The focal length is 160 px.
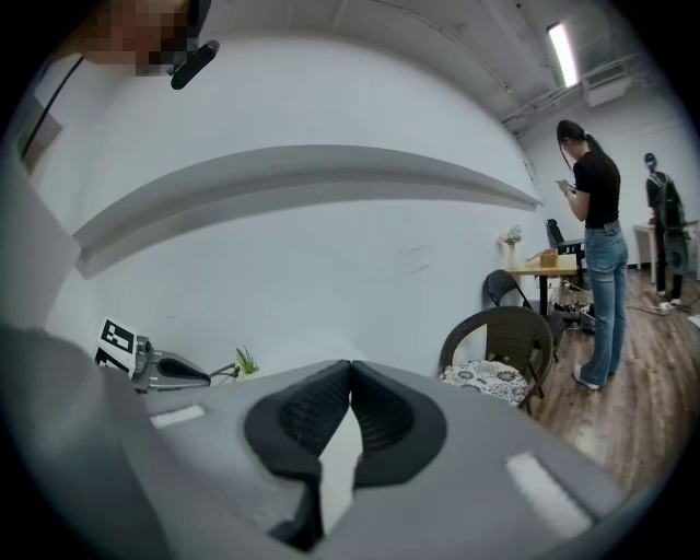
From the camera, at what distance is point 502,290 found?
94.2 cm

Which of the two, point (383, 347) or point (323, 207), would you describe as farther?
point (383, 347)

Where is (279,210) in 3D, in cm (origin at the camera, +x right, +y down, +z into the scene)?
(-27.8, -26.2, 57.9)

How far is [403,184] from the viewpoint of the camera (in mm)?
791

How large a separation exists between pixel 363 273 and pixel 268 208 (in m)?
0.462

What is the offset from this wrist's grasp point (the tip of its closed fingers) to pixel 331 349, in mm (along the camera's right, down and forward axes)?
(-72, 229, 515)

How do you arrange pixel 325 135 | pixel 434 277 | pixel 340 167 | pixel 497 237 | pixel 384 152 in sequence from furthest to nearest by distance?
pixel 497 237 → pixel 434 277 → pixel 340 167 → pixel 384 152 → pixel 325 135

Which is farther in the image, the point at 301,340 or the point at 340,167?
the point at 340,167

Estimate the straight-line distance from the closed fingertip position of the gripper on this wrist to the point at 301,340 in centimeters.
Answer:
54.7

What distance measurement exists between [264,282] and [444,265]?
0.904 meters

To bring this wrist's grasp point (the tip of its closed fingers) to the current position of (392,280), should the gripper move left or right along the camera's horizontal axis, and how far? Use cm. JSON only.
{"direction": "right", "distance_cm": 19.0}

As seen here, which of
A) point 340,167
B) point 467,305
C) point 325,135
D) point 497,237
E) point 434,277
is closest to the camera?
point 325,135

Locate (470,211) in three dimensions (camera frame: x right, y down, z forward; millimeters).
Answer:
(875, -492, 1011)

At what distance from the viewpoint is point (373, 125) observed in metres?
0.562

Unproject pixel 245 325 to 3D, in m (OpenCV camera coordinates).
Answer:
(-0.382, 0.169, 0.522)

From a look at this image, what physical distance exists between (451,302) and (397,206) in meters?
0.621

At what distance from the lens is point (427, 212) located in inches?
33.02

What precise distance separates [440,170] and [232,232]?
109.8 centimetres

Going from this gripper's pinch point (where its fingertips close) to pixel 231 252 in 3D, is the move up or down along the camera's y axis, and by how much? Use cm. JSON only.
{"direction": "up", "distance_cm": 14.8}

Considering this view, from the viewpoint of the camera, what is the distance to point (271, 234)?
1.861 feet

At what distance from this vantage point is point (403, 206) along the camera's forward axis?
78.1 cm

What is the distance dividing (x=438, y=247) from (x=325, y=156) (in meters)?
0.722

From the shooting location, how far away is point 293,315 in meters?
0.584

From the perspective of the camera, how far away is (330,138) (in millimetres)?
489

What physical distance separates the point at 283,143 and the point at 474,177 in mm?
1245

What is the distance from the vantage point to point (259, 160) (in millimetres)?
455

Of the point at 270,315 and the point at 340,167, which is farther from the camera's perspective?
the point at 340,167
